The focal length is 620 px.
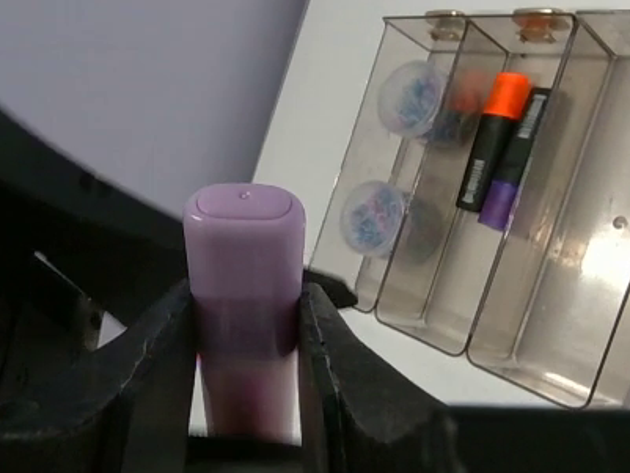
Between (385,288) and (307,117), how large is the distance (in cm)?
23.4

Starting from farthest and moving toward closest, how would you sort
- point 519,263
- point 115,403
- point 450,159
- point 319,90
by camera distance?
point 319,90 > point 450,159 > point 519,263 > point 115,403

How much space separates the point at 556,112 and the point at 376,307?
191 millimetres

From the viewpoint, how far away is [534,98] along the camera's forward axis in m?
0.446

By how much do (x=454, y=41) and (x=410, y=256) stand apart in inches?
6.86

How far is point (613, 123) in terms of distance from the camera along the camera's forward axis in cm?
41.9

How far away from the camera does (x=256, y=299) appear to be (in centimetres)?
12.5

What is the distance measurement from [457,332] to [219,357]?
363 mm

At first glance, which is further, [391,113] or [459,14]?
[391,113]

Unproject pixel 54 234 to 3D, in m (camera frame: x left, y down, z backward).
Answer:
(0.070, 0.000, -0.160)

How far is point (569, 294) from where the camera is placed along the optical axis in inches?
16.52

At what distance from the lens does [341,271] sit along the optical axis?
52.2cm

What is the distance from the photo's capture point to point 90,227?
0.157m

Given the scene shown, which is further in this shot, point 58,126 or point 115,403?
point 58,126

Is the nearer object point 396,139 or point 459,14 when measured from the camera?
point 459,14

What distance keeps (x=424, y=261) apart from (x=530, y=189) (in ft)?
0.317

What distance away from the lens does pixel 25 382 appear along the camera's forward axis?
16.0cm

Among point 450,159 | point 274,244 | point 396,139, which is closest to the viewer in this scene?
point 274,244

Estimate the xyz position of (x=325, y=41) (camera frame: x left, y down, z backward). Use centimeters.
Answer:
(-1.1, -20.1, -63.4)

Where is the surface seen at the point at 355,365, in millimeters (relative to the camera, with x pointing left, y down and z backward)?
(-6, 19, -94)

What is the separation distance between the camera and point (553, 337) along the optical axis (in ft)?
1.382

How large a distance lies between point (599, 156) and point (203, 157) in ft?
1.326

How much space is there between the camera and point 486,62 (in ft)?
1.529
